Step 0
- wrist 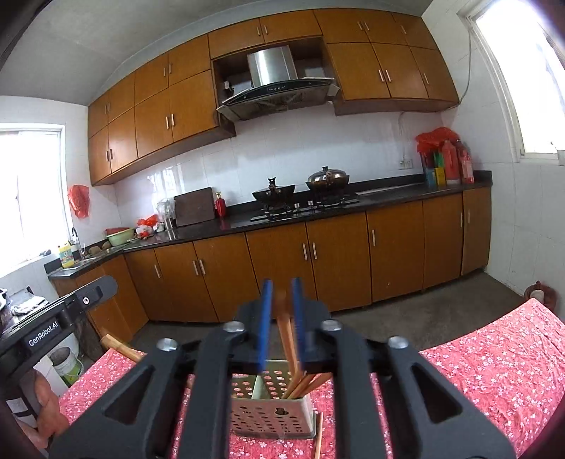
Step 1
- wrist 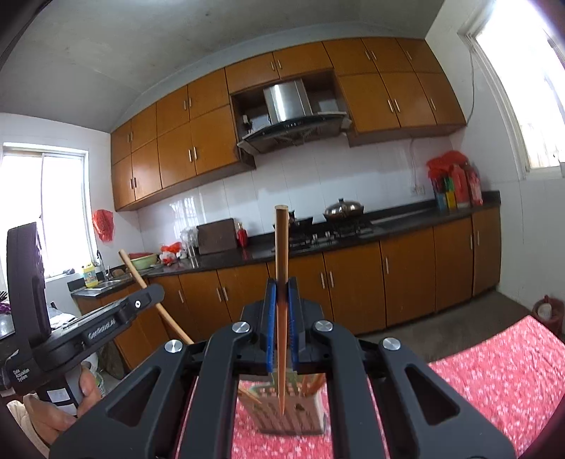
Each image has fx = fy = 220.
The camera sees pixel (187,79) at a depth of 5.1 feet.
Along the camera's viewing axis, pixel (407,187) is 5.4 feet out.
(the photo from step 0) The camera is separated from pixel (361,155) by 5.3 feet.
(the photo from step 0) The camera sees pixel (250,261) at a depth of 4.3 feet.
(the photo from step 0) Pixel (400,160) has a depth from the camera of 5.2 feet.
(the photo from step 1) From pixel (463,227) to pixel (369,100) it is 3.7 feet.
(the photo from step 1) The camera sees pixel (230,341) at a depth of 0.2 feet.
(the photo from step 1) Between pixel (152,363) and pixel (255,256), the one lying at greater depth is pixel (255,256).
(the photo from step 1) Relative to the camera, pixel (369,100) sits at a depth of 4.3 feet.
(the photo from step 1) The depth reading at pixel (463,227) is 3.6 feet.
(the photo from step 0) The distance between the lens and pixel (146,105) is 4.4 feet.
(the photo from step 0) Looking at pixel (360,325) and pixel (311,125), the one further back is pixel (311,125).
